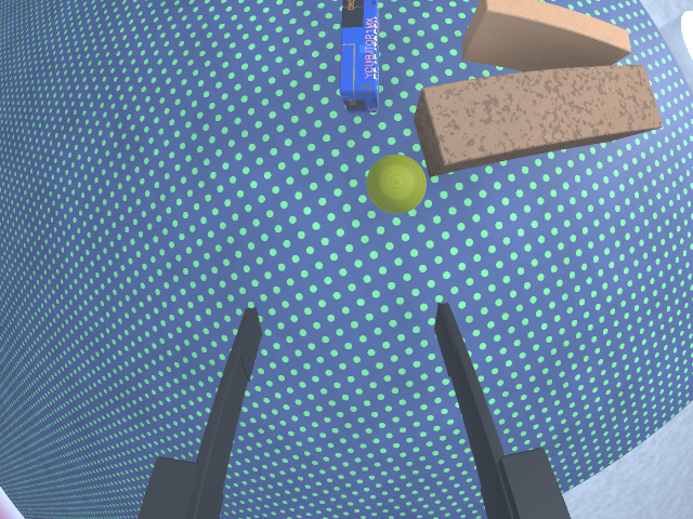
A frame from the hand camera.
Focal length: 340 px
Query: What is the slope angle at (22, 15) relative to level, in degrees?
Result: 0 degrees
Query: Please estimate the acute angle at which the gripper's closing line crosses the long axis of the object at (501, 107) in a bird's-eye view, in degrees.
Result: 13 degrees
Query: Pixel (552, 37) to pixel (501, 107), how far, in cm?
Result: 7 cm
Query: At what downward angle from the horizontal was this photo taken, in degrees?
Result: 79 degrees
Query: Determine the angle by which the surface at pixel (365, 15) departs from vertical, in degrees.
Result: 90 degrees
